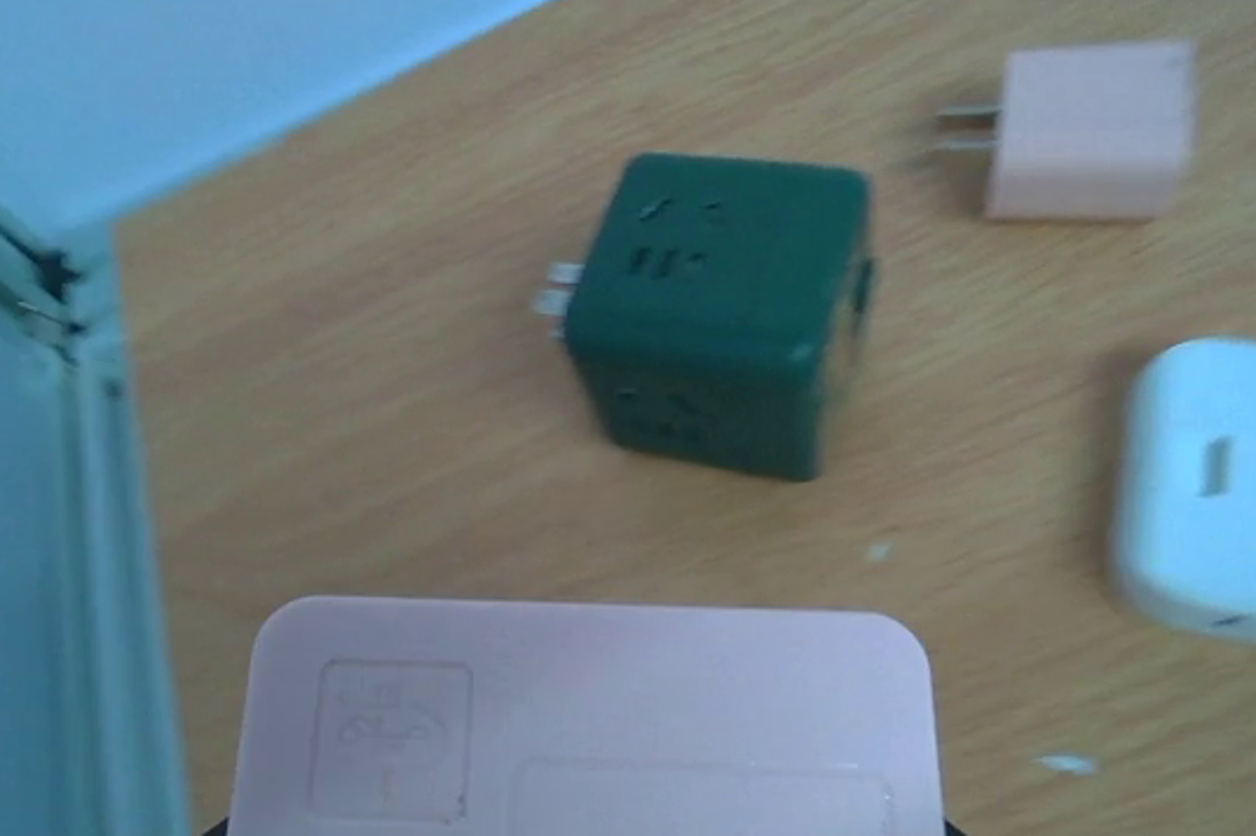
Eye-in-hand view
<question>Suppose the pink adapter is centered in the frame; which way should the camera turn to center the green cube located at (722, 312) instead, left or right? Format: JSON</question>
<answer>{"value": "left"}</answer>
<question>If you kept only the pixel columns with index above width / 2, would the pink adapter still be visible? Format: JSON</question>
<answer>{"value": "yes"}</answer>
<question>If you pan a magnifier downward starting at the photo's top edge, which of the green cube located at (722, 312) or the pink adapter does it pass over first? Format: JSON</question>
<answer>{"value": "the pink adapter"}</answer>
<question>Drawing a vertical line through the white cube located at (1231, 488), how many of the green cube located at (722, 312) and the white cube located at (1231, 488) lie strictly to its right in the picture: one or none? Format: JSON</question>
<answer>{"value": "none"}</answer>
